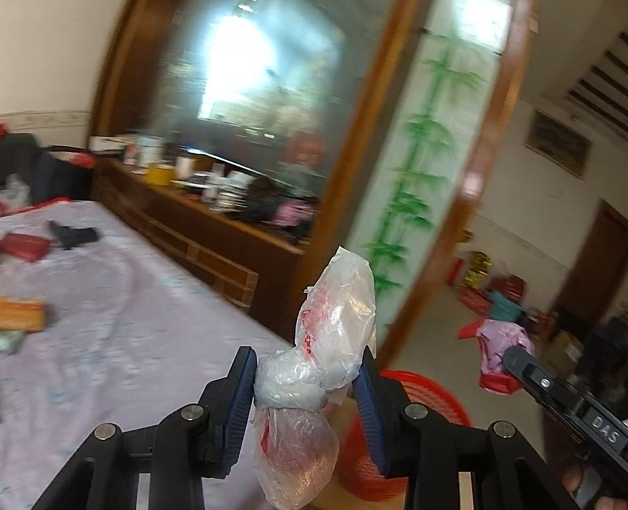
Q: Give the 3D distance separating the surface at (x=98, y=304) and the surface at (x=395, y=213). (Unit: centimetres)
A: 67.5cm
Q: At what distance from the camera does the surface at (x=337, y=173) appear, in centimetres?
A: 62.3cm
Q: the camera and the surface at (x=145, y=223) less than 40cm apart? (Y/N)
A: N
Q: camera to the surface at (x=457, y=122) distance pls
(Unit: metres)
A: 0.602m
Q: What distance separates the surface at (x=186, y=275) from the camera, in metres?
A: 0.595m
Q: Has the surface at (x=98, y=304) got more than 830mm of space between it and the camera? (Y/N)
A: N
